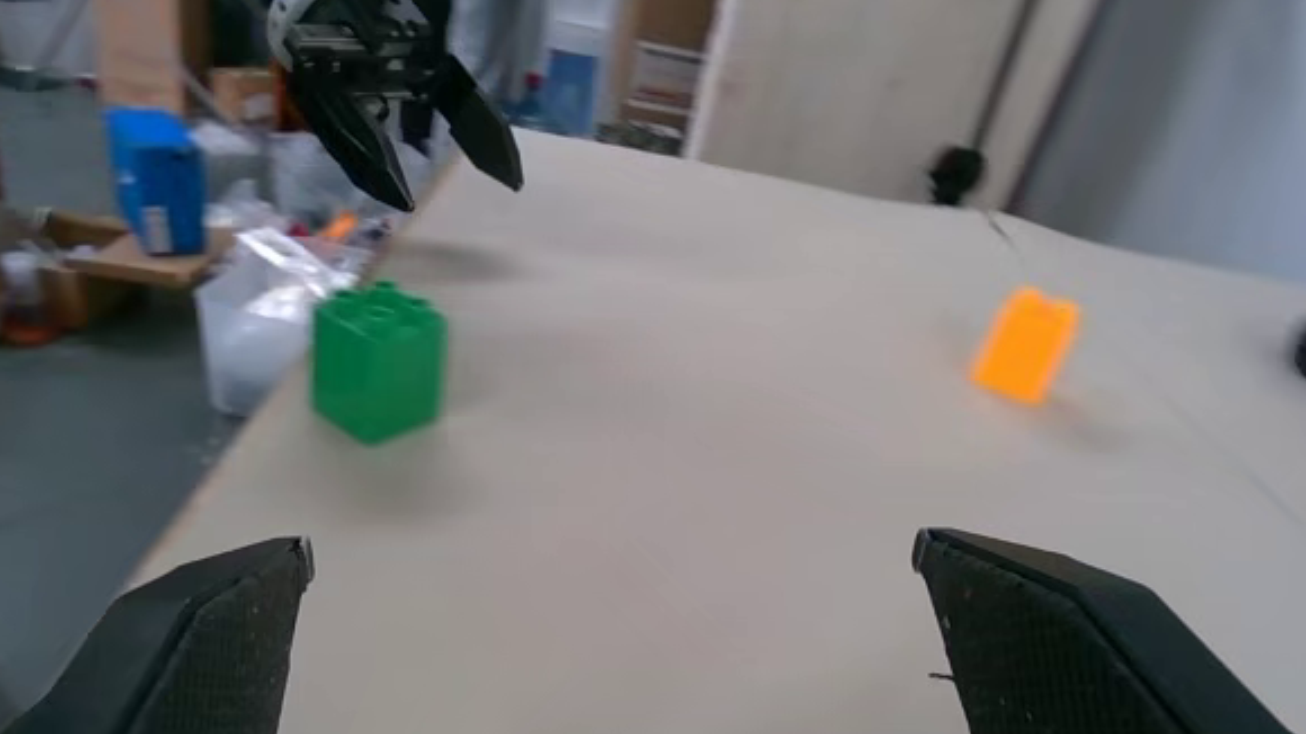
- If the arm picks up the green cube @ (379, 341) and sets it down on the orange cube @ (1030, 341), is its sideways motion in the image leftward?
- No
- A robot ignoring depth compares the image sizes of the green cube @ (379, 341) and the orange cube @ (1030, 341). Would it overestimate or underestimate the true size of the green cube @ (379, 341) relative to the orange cube @ (1030, 341)?
- Overestimate
- Which direction, right or left as seen in the image, should the green cube @ (379, 341) be nudged to get it closer to the orange cube @ (1030, 341)?
- Right
